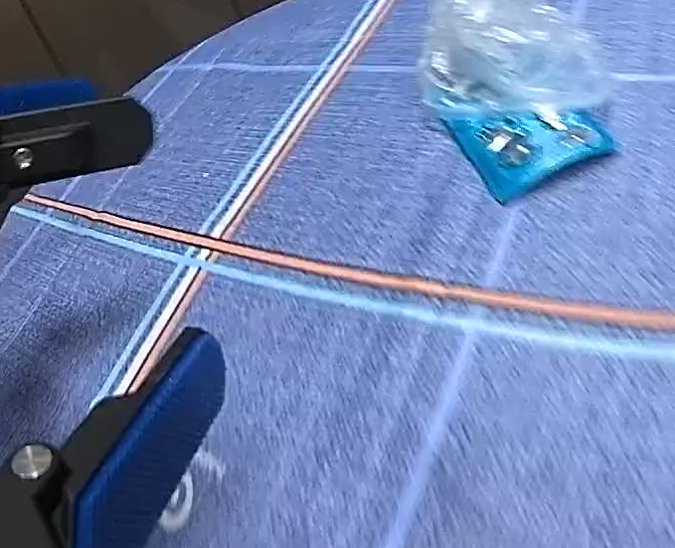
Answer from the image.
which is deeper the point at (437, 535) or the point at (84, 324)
The point at (84, 324)

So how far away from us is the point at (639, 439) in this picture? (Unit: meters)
About 0.190 metres

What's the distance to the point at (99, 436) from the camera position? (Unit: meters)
About 0.088 metres

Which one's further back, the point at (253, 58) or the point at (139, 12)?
The point at (139, 12)

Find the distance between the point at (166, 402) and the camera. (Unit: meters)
About 0.098 metres

